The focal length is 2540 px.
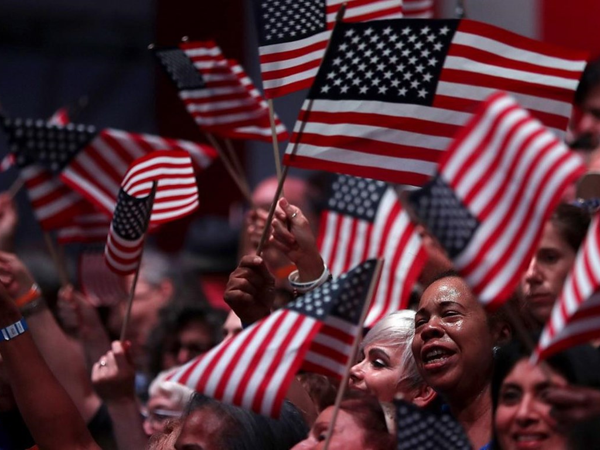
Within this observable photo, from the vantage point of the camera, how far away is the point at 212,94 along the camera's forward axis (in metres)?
11.5

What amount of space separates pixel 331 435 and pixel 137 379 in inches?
225

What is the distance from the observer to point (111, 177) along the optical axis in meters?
12.1

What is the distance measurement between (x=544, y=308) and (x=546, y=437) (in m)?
3.54

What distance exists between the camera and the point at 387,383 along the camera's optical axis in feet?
28.5

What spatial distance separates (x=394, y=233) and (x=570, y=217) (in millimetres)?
1176

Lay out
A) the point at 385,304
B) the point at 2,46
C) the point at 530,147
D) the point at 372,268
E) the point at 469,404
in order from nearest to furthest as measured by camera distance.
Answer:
1. the point at 530,147
2. the point at 372,268
3. the point at 469,404
4. the point at 385,304
5. the point at 2,46

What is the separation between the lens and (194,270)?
737 inches

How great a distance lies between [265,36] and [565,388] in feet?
12.5

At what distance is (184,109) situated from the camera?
80.1 ft

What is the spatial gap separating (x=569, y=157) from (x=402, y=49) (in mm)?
2847

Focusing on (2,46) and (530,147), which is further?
(2,46)

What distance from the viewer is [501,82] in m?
8.54

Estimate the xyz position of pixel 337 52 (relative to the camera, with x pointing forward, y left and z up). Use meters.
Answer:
(8.34, -0.12, 0.57)

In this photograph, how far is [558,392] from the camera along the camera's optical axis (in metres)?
5.72

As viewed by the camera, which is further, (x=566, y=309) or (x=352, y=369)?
(x=352, y=369)

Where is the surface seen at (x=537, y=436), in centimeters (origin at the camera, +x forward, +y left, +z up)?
(583, -55, -48)

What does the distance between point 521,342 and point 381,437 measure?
0.50 metres

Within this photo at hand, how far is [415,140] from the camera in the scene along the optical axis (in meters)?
8.67

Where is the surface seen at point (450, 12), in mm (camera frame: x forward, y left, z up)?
(21617, -1283, 1807)

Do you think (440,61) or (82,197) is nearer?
(440,61)

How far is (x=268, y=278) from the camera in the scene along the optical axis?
855 cm

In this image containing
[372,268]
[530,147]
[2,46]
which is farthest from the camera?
[2,46]
